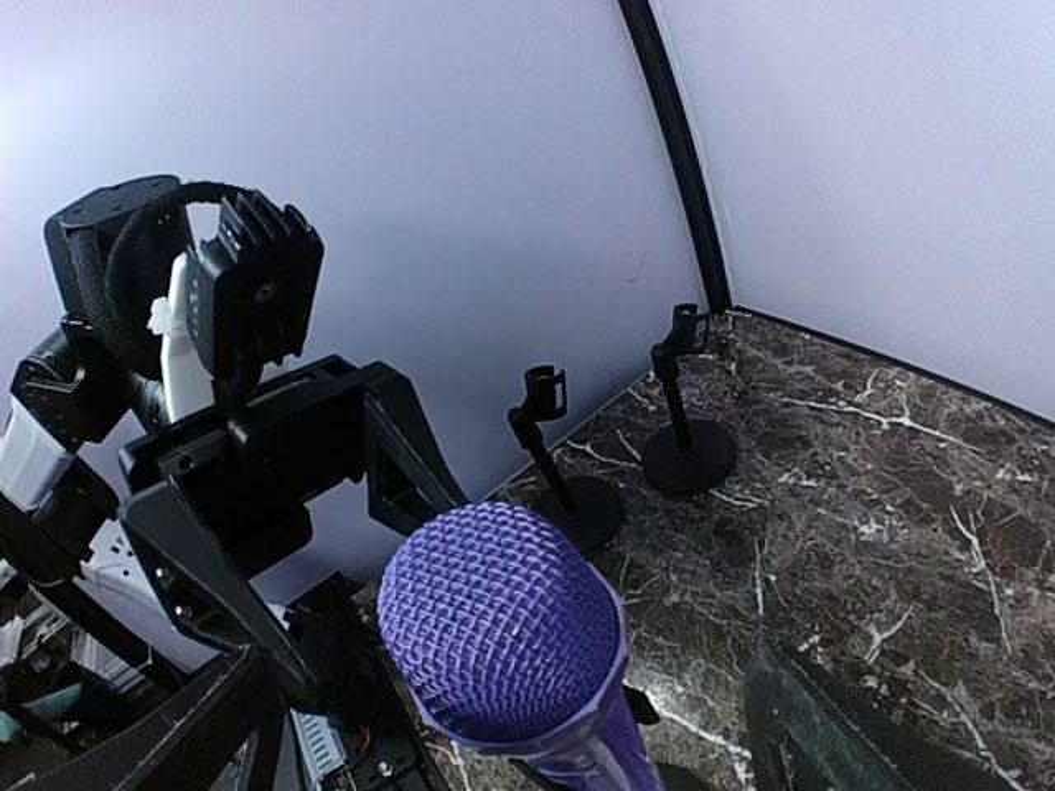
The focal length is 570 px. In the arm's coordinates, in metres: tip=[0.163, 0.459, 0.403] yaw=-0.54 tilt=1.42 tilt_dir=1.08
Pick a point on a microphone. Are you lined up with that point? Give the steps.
Microphone: pixel (503, 630)
Spot straight below the gripper: (513, 683)
Gap right in the picture ≈ 0.002 m
Gap up in the picture ≈ 0.005 m
Picture right, in the arm's axes = (cos(yaw), sin(yaw)) = (cos(-0.54), sin(-0.54)) = (0.858, -0.514)
Picture up, in the arm's axes = (-sin(yaw), cos(yaw)) = (0.514, 0.858)
Move = gap right × picture right + gap up × picture up = 0.002 × (0.858, -0.514) + 0.005 × (0.514, 0.858) = (0.004, 0.003) m
New position = tip + move = (0.163, 0.459) + (0.004, 0.003) = (0.167, 0.462) m
Length of the move = √(0.004² + 0.003²) = 0.005 m
Lined up (within 0.02 m)? 0.005 < 0.02, so yes
